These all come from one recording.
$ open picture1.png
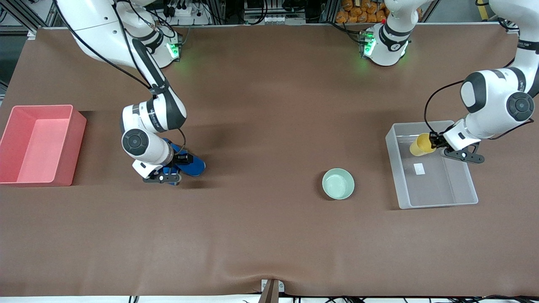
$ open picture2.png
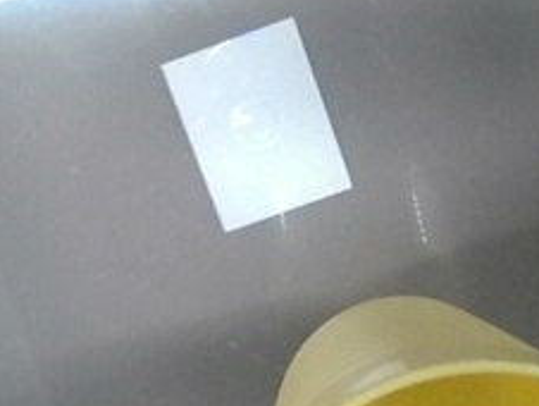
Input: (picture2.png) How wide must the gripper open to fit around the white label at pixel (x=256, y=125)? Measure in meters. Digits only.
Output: 0.035
